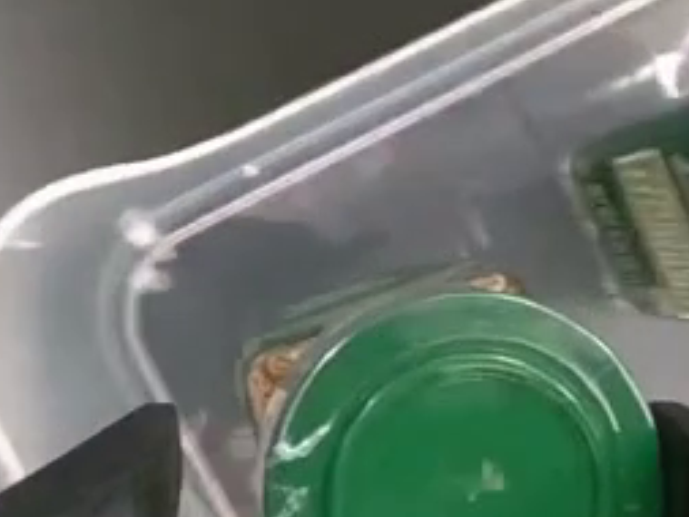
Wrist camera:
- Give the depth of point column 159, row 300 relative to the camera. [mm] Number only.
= 198
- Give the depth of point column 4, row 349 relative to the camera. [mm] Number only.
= 197
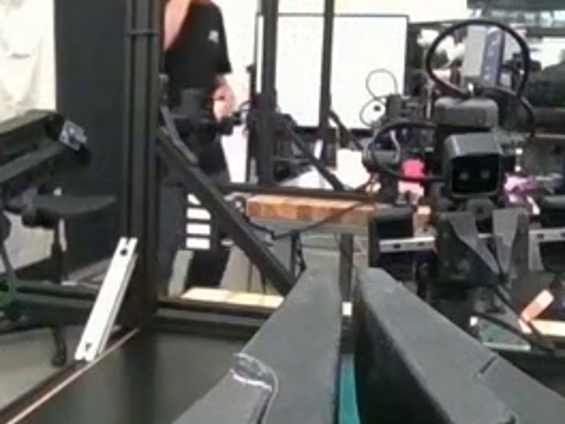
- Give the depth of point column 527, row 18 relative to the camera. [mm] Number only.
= 4223
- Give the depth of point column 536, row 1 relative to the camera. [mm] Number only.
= 4192
